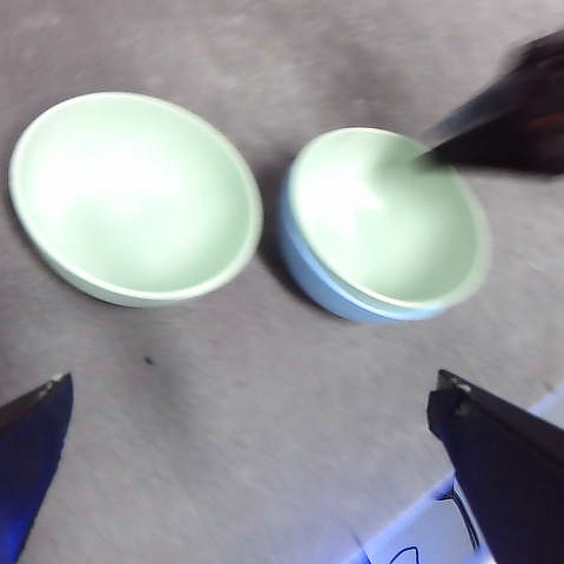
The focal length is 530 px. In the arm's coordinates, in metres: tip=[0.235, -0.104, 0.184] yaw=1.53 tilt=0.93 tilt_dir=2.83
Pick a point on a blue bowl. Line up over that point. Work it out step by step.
Blue bowl: at (307, 269)
Going straight down, the gripper lands at: (136, 499)
Gap right in the picture ~ 0.088 m
Gap up in the picture ~ 0.138 m
Picture right, in the arm's axes = (cos(yaw), sin(yaw)) = (cos(1.53), sin(1.53)) = (0.041, 0.999)
Picture up, in the arm's axes = (-sin(yaw), cos(yaw)) = (-0.999, 0.041)
Move = gap right * picture right + gap up * picture up = 0.088 * (0.041, 0.999) + 0.138 * (-0.999, 0.041) = (-0.134, 0.094) m
New position = tip + move = (0.235, -0.104) + (-0.134, 0.094) = (0.101, -0.010) m
Length of the move = sqrt((-0.134)**2 + 0.094**2) = 0.164 m
Lined up already (within 0.02 m)? 0.164 >= 0.02, so no
